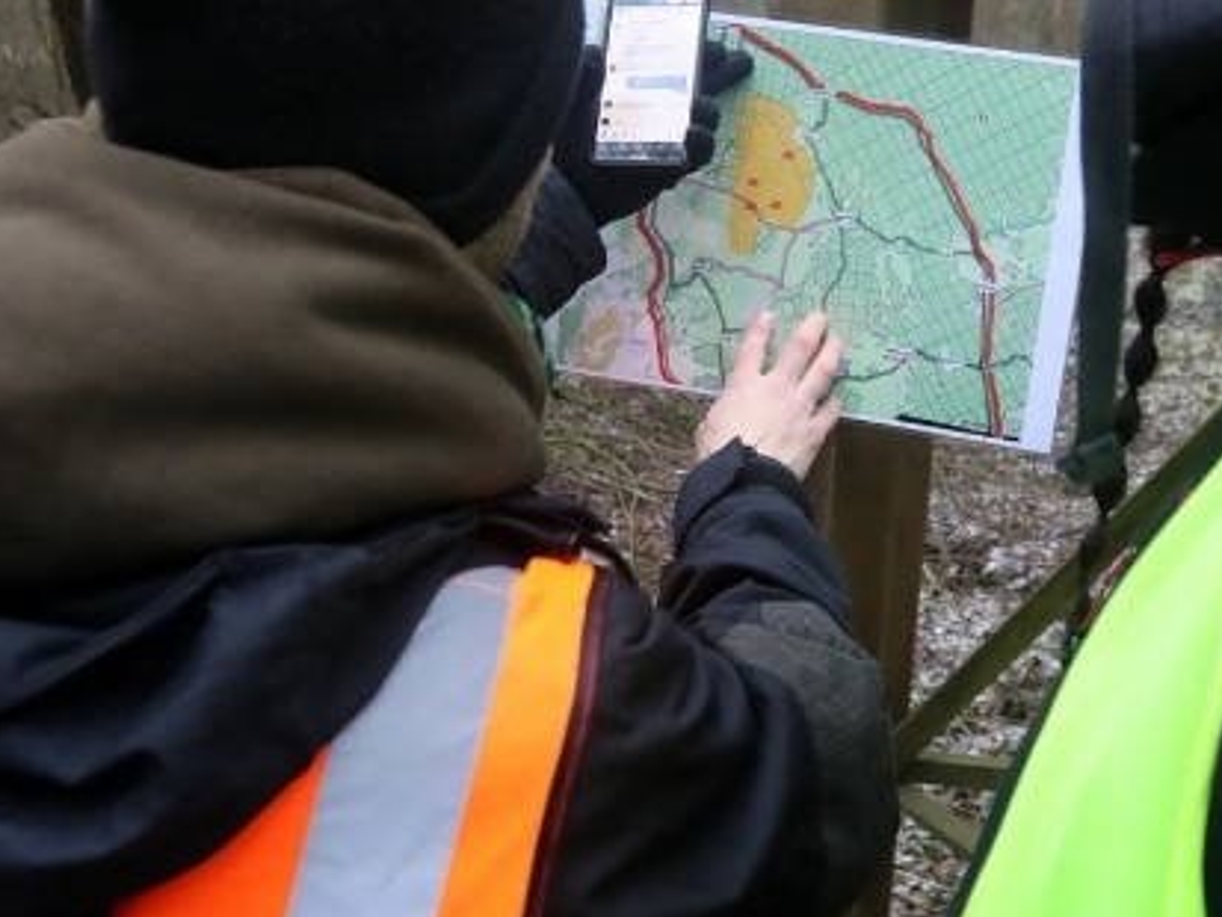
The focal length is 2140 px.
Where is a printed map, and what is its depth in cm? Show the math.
Pixel: (862, 235)
Edge pixels: (548, 329), (1075, 199)
Size in the image = sqrt((1075 - 548)^2 + (329 - 199)^2) = 543 px
Actual size: about 40.7 cm
Depth = focal length * actual size / size in the image = 2140 * 40.7 / 543 = 160.4 cm
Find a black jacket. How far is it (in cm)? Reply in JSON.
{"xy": [273, 613], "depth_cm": 92.4}
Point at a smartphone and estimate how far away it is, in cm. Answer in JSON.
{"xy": [652, 66], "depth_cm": 157.9}
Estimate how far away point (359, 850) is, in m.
0.937
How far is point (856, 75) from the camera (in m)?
1.610
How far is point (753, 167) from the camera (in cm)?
163.1
